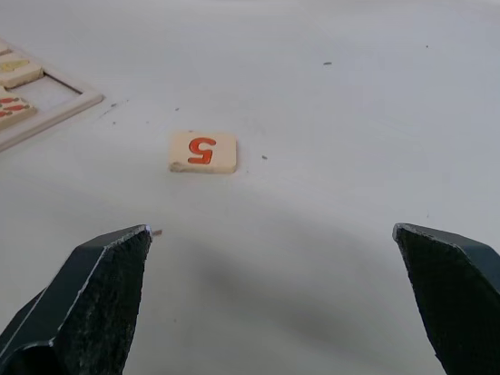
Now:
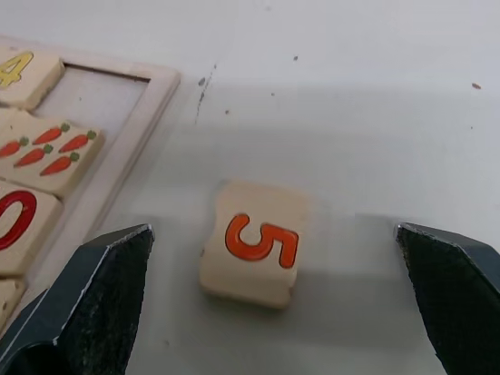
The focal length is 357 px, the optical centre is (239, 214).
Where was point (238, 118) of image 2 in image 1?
[116, 126]
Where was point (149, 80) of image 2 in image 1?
[81, 93]
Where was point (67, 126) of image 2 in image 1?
[17, 99]
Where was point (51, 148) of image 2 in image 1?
[0, 106]
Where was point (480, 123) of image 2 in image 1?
[251, 168]
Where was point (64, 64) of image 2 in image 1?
[44, 73]
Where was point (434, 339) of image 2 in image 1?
on the gripper
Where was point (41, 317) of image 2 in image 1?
on the gripper
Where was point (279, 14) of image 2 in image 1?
[184, 84]
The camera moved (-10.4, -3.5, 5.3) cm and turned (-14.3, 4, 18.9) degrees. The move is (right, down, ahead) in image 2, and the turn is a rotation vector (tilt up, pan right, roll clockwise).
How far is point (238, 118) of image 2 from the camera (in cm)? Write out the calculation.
Same point in image 1: (116, 126)
Lens distortion: small
Corrected for the turn = (116, 126) rotated by (14.3, -4, -18.9) degrees = (35, 77)
Disparity in x = 35 - 238 = -203 px
Pixels from centre = 35 - 239 = -204 px
Depth = (focal length * move right - pixels from centre * move ahead) / disparity = (357 * (-10.4) - (-204) * 5.3) / (-203) = (-3712.8 - (-1081.2)) / (-203) = -2631.6 / (-203) = 13.0 cm
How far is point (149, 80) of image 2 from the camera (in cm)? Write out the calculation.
Same point in image 1: (81, 93)
Lens distortion: small
Corrected for the turn = (81, 93) rotated by (14.3, -4, -18.9) degrees = (-21, 51)
Disparity in x = -21 - 149 = -170 px
Pixels from centre = -21 - 239 = -260 px
Depth = (focal length * move right - pixels from centre * move ahead) / disparity = (357 * (-10.4) - (-260) * 5.3) / (-170) = (-3712.8 - (-1378)) / (-170) = -2334.8 / (-170) = 13.7 cm
